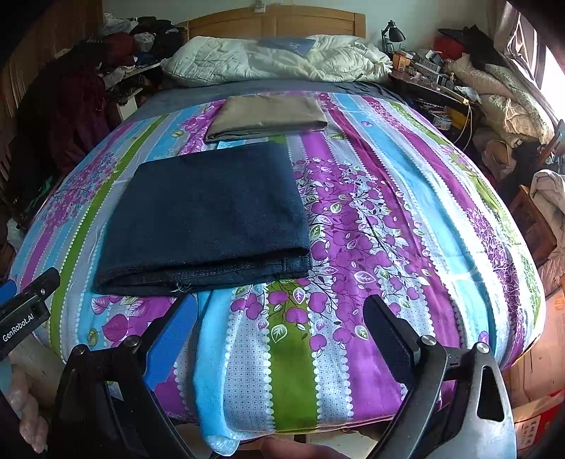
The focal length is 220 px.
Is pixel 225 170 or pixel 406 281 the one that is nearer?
pixel 406 281

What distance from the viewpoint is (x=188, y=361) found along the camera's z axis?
21.0 cm

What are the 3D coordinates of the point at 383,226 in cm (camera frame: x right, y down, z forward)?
(16.9, -1.7, 33.2)

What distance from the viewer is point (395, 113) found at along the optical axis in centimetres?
69.8

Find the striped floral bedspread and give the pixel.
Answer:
(388, 219)

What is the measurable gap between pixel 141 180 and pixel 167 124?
0.444 metres

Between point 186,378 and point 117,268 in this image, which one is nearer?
point 186,378

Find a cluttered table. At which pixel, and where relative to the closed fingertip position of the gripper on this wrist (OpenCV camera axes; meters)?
(434, 81), offset (1.085, -1.129, 0.822)

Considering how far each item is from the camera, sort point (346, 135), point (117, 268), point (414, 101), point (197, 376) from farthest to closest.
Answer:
point (414, 101) → point (346, 135) → point (117, 268) → point (197, 376)

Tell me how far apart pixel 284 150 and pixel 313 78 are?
35.43 inches

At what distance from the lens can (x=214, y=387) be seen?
0.182m

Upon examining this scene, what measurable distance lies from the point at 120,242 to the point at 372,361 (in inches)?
15.32

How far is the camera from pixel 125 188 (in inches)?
17.19

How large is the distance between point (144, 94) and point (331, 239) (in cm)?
150.2

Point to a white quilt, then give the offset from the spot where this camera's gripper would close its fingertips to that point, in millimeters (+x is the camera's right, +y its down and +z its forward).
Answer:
[275, 59], offset (-29, -1038, 813)

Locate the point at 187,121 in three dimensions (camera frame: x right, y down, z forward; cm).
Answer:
(-33.4, -41.0, 65.2)

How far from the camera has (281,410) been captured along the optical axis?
0.178 m

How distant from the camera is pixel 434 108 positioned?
1.015m

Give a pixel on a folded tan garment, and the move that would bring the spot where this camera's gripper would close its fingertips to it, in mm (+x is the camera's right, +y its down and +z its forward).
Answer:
[268, 117], offset (-38, -389, 448)

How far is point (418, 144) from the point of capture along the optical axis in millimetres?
527

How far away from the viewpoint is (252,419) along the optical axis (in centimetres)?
17.4
